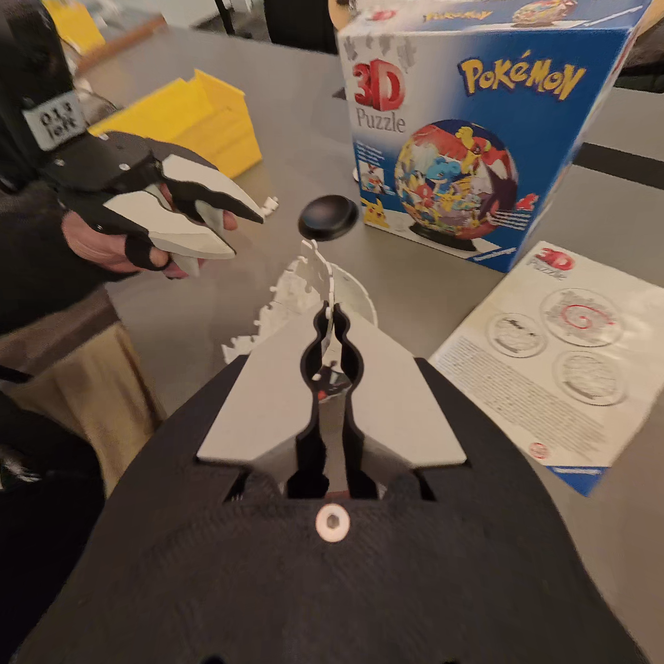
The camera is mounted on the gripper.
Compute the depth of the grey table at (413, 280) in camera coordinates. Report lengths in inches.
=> 12.8 inches
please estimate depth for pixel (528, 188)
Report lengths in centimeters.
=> 22.4 centimeters
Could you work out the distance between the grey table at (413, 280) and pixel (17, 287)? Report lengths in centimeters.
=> 40.1 centimeters
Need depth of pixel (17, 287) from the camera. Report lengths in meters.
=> 0.266 meters
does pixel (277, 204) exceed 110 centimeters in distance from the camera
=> No
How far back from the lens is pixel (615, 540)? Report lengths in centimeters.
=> 19.0 centimeters
